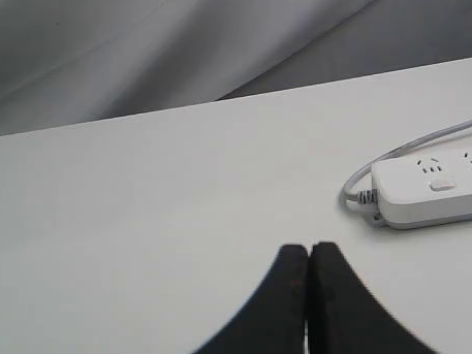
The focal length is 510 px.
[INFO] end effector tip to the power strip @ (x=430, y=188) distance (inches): 11.9
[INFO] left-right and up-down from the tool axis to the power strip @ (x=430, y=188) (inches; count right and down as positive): [3.8, 3.5]
